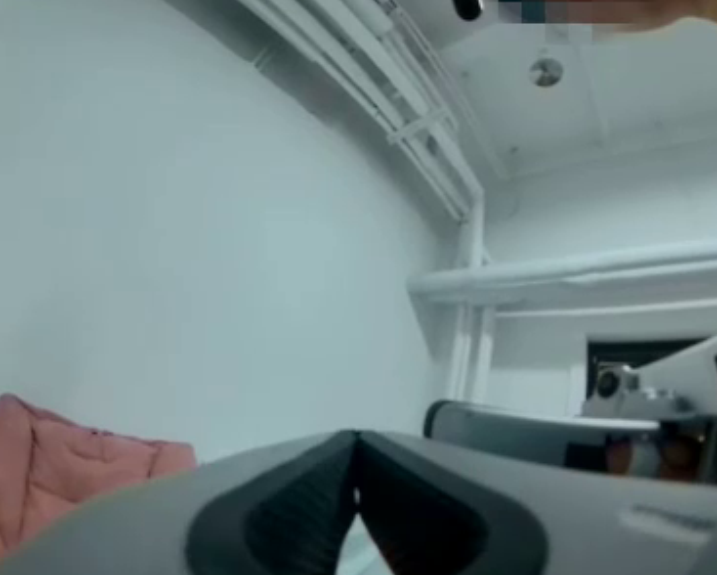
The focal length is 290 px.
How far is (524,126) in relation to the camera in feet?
6.621

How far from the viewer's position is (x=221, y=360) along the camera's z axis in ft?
3.875

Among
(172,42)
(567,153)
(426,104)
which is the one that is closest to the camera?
(172,42)

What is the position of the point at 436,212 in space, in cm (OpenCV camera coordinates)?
(72.7, -69.8, 264.7)

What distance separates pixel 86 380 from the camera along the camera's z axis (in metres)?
0.790

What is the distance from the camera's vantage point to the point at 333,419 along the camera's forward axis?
160.5cm

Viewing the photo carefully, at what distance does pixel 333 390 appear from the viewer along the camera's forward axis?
1622mm

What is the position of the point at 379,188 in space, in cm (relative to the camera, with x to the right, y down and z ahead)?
(15.9, -71.6, 206.6)

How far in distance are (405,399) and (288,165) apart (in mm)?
1790

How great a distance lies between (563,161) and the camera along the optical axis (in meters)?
2.013

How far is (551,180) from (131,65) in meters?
2.773

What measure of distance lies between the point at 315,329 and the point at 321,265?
0.361 meters

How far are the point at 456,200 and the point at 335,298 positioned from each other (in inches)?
50.87

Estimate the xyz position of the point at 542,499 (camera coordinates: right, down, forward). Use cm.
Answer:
(5.2, 5.9, 6.4)

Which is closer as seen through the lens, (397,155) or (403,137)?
(403,137)

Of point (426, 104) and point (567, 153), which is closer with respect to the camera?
point (426, 104)

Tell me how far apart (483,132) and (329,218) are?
1.362m

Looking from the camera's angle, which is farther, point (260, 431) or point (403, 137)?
point (403, 137)

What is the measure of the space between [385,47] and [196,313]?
1.623 metres

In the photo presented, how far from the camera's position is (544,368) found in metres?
1.834

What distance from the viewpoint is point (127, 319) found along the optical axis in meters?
0.922

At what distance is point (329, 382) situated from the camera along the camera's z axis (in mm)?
1607

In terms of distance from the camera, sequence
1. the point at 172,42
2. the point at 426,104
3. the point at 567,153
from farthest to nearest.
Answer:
the point at 567,153
the point at 426,104
the point at 172,42
